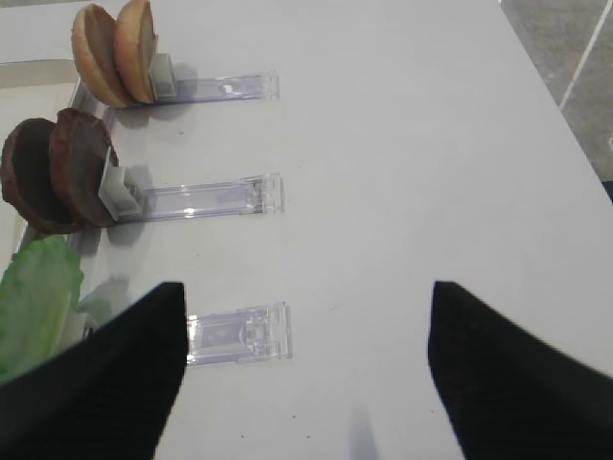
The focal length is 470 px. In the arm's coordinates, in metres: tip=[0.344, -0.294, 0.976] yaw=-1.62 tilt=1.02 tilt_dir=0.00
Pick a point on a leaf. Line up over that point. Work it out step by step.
Leaf: at (38, 301)
Spot straight below the gripper: (326, 454)
Offset right in the picture ≈ -0.168 m
Offset up in the picture ≈ 0.072 m
Picture right, in the arm's axes = (cos(yaw), sin(yaw)) = (cos(-1.62), sin(-1.62)) = (-0.049, -0.999)
Picture up, in the arm's axes = (-sin(yaw), cos(yaw)) = (0.999, -0.049)
Move = offset right × picture right + offset up × picture up = -0.168 × (-0.049, -0.999) + 0.072 × (0.999, -0.049) = (0.080, 0.164) m
Goal = tip + move = (0.344, -0.294) + (0.080, 0.164) = (0.424, -0.130) m
Distance to move = √(0.080² + 0.164²) = 0.182 m
Lined up before moving (within 0.02 m)? 0.182 ≥ 0.02, so no
